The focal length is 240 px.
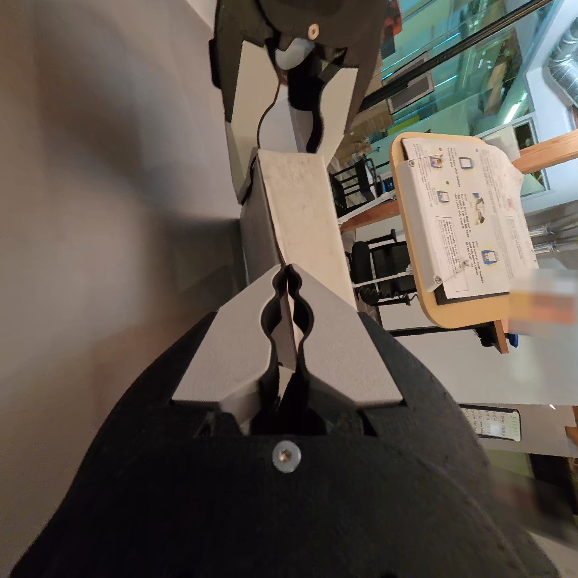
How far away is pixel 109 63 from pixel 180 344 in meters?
0.22

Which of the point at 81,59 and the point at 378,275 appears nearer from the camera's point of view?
the point at 81,59

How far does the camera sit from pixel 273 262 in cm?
16.6

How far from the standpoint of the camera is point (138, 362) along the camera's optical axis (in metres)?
0.15

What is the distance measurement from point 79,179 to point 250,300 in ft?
0.44

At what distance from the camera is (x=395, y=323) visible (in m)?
4.40

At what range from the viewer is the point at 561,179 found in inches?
111.87

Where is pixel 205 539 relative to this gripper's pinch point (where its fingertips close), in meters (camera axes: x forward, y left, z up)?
(-0.113, 0.014, -0.055)

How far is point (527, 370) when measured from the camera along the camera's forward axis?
3486 mm

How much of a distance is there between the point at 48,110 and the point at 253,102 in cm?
11.5

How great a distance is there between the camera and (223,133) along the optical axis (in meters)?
0.27

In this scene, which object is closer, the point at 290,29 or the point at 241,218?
the point at 290,29

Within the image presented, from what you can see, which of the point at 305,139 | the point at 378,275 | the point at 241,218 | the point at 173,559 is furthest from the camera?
the point at 378,275

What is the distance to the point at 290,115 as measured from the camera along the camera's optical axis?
47.1 centimetres

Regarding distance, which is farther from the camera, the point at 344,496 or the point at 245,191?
the point at 245,191

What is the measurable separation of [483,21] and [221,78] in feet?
18.99

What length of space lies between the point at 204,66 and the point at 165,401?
0.35 m

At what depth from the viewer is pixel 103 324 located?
139mm

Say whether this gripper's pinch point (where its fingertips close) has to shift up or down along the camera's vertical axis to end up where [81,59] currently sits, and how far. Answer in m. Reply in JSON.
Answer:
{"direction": "up", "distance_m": 0.134}

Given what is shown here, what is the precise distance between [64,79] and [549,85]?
4695mm

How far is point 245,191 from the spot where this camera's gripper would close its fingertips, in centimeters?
8.8

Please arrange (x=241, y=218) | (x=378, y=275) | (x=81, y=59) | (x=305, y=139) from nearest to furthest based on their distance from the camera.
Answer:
(x=81, y=59) → (x=305, y=139) → (x=241, y=218) → (x=378, y=275)

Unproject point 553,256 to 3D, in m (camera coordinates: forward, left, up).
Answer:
(3.372, -3.682, 0.454)

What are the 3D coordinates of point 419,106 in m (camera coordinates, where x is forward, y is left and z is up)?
(3.973, -2.138, 2.996)

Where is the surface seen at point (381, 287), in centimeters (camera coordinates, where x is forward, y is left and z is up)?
(220.6, -84.5, 1.5)

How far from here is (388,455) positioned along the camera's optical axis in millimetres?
50

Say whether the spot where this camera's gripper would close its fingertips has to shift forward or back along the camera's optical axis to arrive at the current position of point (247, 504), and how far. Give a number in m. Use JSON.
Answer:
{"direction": "back", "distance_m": 0.109}
